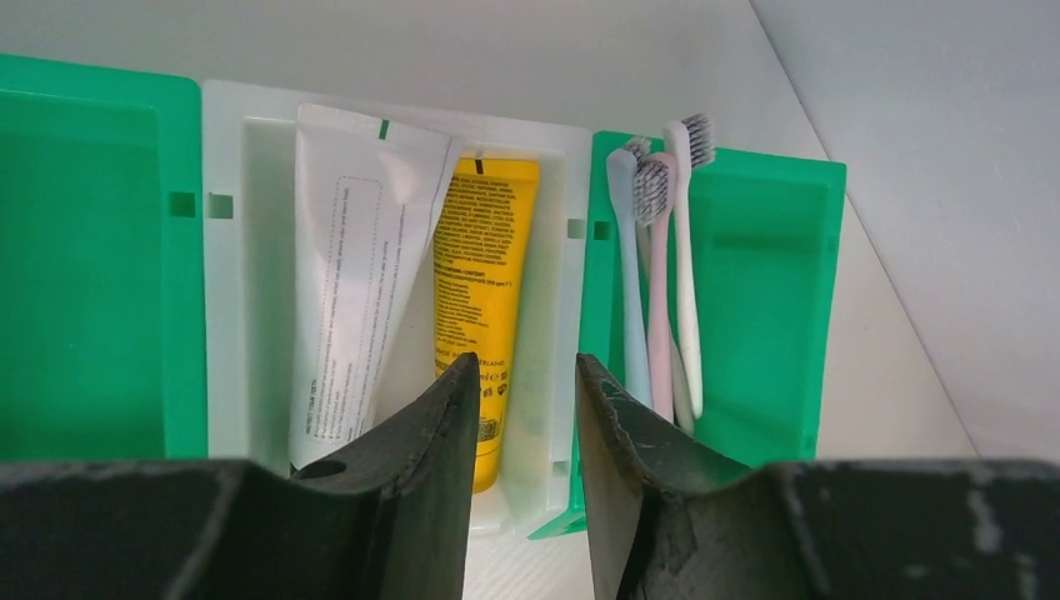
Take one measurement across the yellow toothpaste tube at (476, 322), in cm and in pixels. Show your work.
Physical size ~ 3.5 cm
Opposite edges: (435, 317), (517, 328)
Size in the image = sqrt((517 - 435)**2 + (328 - 317)**2) = 83 px
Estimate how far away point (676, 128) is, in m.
0.180
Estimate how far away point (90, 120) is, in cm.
19.1
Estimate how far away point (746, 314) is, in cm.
26.4
